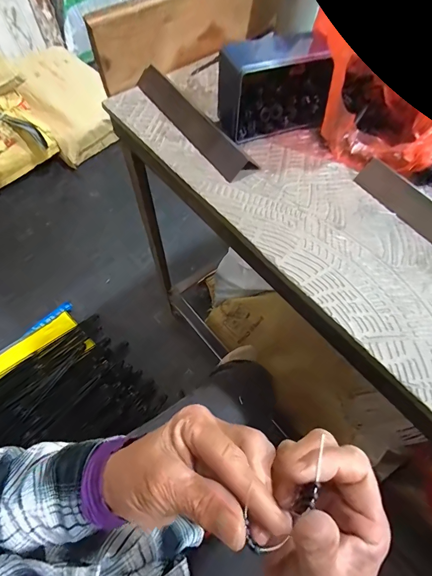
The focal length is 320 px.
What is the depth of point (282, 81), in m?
0.40
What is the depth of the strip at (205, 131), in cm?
44.9
